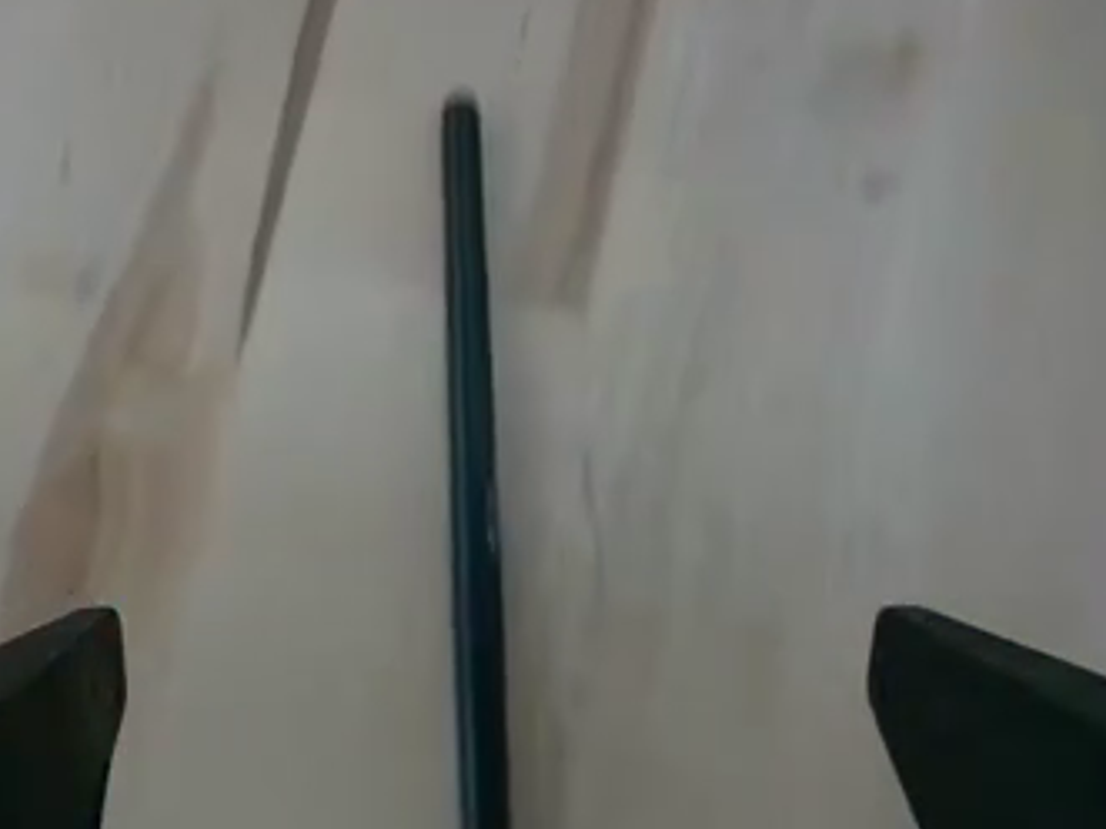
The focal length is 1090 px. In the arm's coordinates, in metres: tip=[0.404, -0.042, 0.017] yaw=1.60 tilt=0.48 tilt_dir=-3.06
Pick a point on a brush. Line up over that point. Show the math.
Brush: at (472, 529)
Going straight down, the gripper lands at: (489, 636)
Error right in the picture ≈ -0.002 m
Error up in the picture ≈ 0.014 m
Picture right, in the arm's axes = (cos(yaw), sin(yaw)) = (cos(1.60), sin(1.60)) = (-0.029, 1.000)
Picture up, in the arm's axes = (-sin(yaw), cos(yaw)) = (-1.000, -0.029)
Move = error right · picture right + error up · picture up = -0.002 · (-0.029, 1.000) + 0.014 · (-1.000, -0.029) = (-0.014, -0.002) m
Target = tip + move = (0.404, -0.042) + (-0.014, -0.002) = (0.390, -0.044) m
Length of the move = √((-0.014)² + (-0.002)²) = 0.014 m
Lined up already (within 0.02 m)? 0.014 < 0.02, so yes
